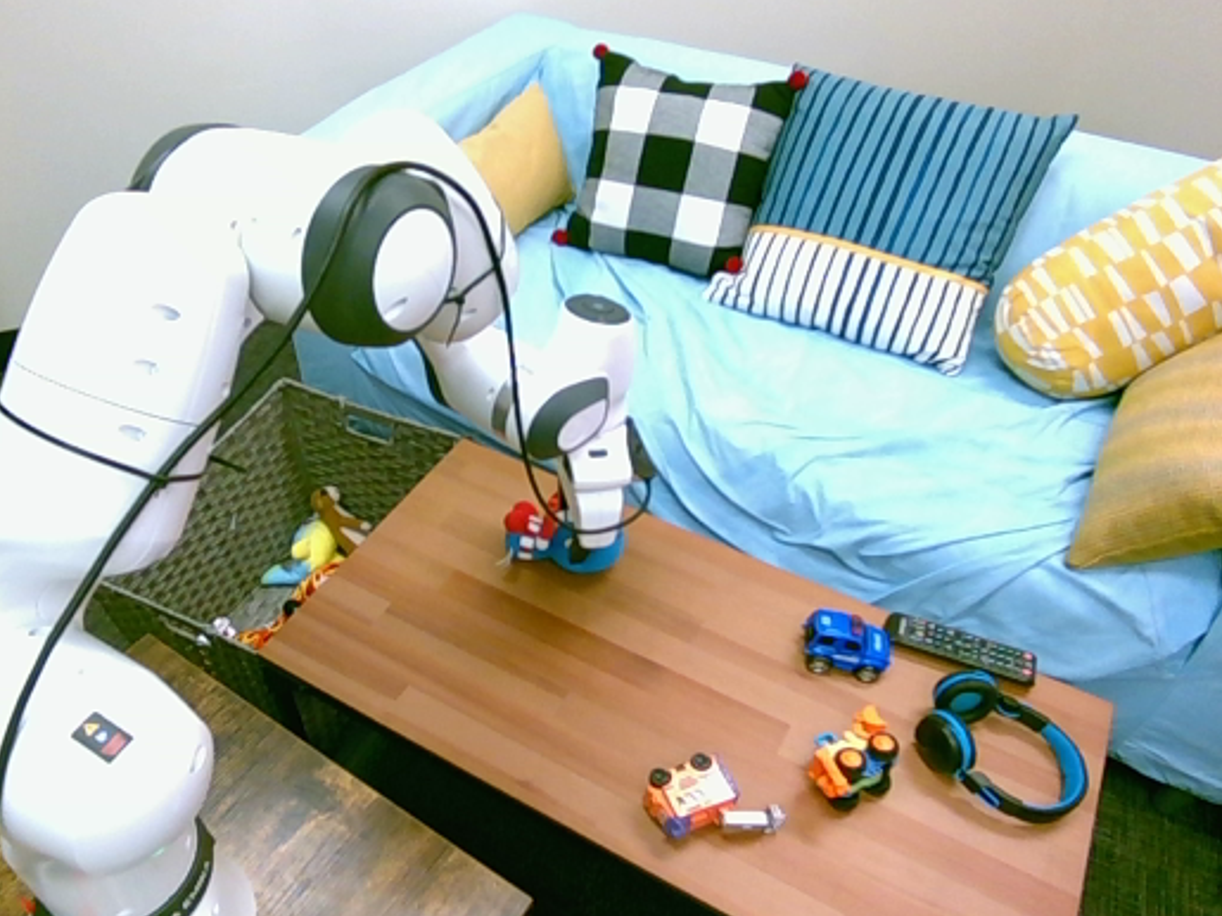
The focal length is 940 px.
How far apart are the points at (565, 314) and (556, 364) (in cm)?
5.4
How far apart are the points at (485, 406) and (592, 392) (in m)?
0.105
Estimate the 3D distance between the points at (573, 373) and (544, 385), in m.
0.031
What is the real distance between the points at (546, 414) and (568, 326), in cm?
9.4
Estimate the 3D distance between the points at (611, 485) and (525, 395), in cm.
16.2
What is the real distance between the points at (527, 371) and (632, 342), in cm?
11.6
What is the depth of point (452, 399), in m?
0.943
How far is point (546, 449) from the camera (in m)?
0.904
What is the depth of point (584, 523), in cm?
102.2
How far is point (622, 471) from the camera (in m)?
0.992
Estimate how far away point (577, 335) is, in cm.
90.4
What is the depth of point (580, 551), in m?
1.149
